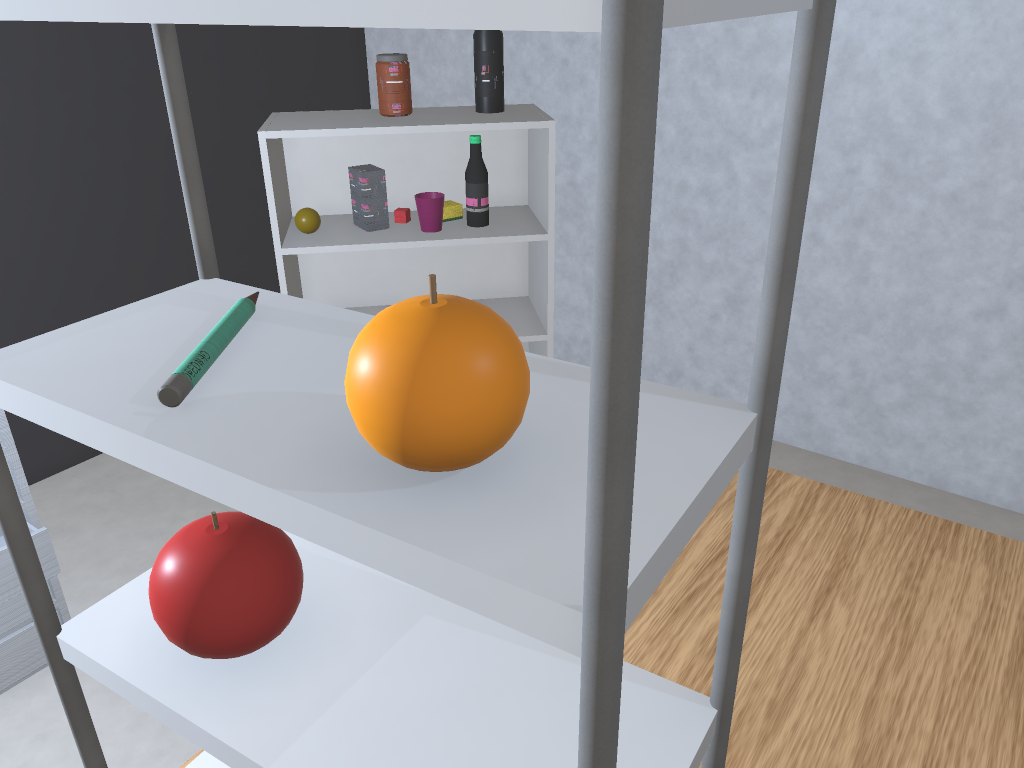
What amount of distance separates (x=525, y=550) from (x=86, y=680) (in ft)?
6.633

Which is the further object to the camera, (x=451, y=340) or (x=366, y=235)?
(x=366, y=235)

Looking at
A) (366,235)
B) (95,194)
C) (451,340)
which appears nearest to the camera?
(451,340)

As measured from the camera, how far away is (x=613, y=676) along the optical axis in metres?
0.237

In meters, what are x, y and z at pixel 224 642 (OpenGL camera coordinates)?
(-0.149, -0.134, -0.426)

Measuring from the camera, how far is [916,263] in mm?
2372

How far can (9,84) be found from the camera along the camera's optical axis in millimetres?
2319

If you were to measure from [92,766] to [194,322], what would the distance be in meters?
0.299

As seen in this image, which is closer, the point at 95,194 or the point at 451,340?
the point at 451,340

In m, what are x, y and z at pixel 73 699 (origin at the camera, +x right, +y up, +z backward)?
(-0.264, -0.190, -0.496)

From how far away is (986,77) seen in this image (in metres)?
2.110

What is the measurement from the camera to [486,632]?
1.556 ft

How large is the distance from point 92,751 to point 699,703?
0.377 meters

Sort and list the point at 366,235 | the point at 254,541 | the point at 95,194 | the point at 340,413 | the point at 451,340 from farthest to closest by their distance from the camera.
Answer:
the point at 95,194
the point at 366,235
the point at 254,541
the point at 340,413
the point at 451,340

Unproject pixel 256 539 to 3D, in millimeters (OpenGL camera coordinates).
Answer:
(-137, -83, -441)

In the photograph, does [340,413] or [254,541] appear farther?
[254,541]

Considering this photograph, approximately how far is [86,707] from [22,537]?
0.432ft

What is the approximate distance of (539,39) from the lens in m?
2.836

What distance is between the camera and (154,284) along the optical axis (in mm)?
2832

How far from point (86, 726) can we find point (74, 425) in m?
0.252

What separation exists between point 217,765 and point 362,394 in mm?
449

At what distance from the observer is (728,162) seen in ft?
8.516

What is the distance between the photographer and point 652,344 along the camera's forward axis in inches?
118.63
